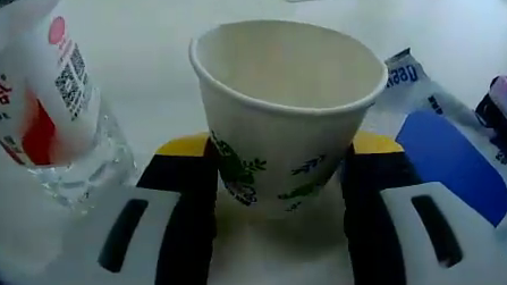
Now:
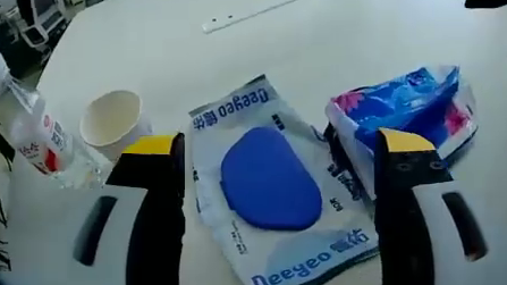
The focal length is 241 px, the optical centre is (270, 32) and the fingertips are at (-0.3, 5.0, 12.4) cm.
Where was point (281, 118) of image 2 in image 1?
[438, 101]
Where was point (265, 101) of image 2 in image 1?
[415, 80]
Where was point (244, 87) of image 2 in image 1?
[392, 59]
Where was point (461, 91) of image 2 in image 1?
out of view
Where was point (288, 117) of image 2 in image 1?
[446, 100]
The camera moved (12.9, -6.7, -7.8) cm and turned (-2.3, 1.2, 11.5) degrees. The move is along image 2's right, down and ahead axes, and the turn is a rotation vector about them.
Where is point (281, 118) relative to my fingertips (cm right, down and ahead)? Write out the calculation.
Same point in image 1: (438, 101)
Lens distortion: too large to triangulate
Depth: about 23.7 cm
Right of the camera: about 1.1 cm
Down from the camera: about 8.8 cm
From the fingertips = (right, down, depth) - fingertips = (1.1, 8.8, 23.7) - (-0.3, 5.0, 12.4) = (1.4, 3.8, 11.3) cm
Between the fingers? no
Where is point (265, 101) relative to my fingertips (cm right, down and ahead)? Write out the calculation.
Same point in image 1: (415, 80)
Lens distortion: too large to triangulate
Depth: about 25.5 cm
Right of the camera: about -0.5 cm
Down from the camera: about 7.5 cm
From the fingertips = (right, down, depth) - fingertips = (-0.5, 7.5, 25.5) - (-0.3, 5.0, 12.4) = (-0.2, 2.5, 13.1) cm
Between the fingers? no
